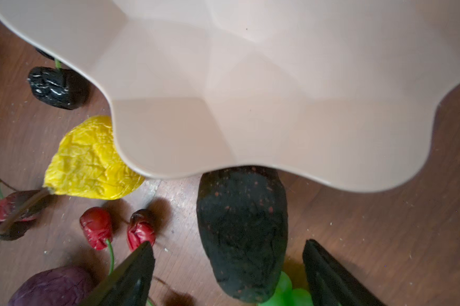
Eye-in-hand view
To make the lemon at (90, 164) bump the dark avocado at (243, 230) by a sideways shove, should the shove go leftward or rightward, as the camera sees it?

Rightward.

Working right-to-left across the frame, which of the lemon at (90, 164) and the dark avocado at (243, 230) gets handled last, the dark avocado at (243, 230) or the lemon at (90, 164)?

The lemon.

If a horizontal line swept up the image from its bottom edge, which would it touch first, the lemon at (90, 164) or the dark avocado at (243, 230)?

The dark avocado.

